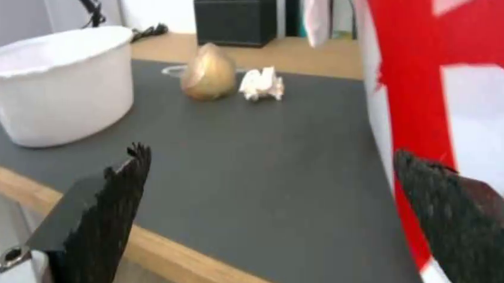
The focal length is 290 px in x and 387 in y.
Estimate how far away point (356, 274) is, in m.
0.23
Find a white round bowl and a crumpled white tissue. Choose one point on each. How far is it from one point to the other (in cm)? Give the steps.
White round bowl: pixel (52, 84), depth ≈ 37.6 cm
Crumpled white tissue: pixel (263, 84), depth ≈ 47.4 cm
Gap across the image ≈ 27.9 cm
Depth gap = 47.4 − 37.6 = 9.8 cm
Straight-line distance = √(gap across the image² + depth gap²) = √(27.9² + 9.8²) = 29.6 cm
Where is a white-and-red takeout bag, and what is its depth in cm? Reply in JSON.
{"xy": [456, 72], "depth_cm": 14.5}
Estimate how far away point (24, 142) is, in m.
0.42
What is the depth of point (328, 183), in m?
0.32
